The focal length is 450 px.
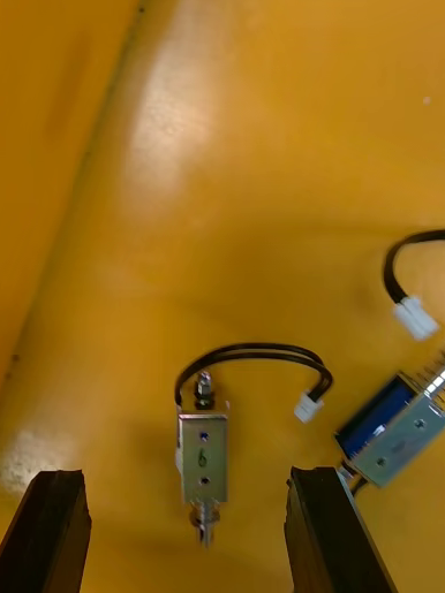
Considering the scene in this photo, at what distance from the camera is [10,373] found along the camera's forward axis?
0.451 feet

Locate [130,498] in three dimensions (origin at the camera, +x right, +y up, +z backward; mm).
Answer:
(-30, -67, -152)

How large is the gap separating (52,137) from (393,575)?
0.587 ft

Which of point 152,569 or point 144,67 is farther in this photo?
point 152,569

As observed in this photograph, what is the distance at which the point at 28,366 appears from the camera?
137 mm

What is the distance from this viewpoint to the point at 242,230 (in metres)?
0.132

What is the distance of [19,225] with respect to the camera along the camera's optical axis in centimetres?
10.3

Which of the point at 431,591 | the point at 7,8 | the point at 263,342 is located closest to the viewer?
the point at 7,8

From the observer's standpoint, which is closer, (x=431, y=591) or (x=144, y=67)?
(x=144, y=67)

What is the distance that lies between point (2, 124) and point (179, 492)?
12.4 centimetres

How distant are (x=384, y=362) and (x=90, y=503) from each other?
106 millimetres

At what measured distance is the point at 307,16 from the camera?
0.389 ft

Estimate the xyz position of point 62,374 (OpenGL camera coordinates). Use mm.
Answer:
(-50, -24, -139)

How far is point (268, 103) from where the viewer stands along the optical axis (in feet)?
0.405

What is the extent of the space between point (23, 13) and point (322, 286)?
102 millimetres

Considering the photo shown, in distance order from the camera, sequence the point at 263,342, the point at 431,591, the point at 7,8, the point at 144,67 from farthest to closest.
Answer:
the point at 431,591 → the point at 263,342 → the point at 144,67 → the point at 7,8

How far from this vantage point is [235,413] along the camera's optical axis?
5.76 inches

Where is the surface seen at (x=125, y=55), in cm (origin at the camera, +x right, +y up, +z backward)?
(-2.6, 6.5, -11.7)

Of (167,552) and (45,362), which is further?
(167,552)

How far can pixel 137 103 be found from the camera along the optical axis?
12.1cm

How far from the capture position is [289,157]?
0.418ft

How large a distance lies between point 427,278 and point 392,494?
74mm

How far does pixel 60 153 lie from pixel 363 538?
10.8 cm
